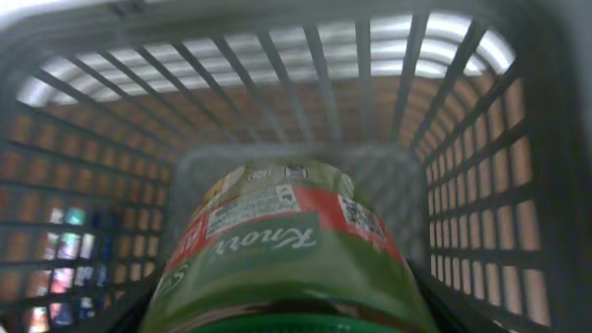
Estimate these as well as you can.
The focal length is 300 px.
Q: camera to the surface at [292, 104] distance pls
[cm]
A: It's roughly 34.3 cm from the lens.
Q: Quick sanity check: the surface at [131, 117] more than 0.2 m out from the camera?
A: Yes
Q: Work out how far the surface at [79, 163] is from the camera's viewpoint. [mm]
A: Estimated at 336 mm.
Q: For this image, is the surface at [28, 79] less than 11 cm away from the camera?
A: No
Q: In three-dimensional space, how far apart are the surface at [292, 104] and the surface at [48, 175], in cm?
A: I get 26.7 cm.
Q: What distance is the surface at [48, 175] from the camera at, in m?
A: Around 0.306 m.
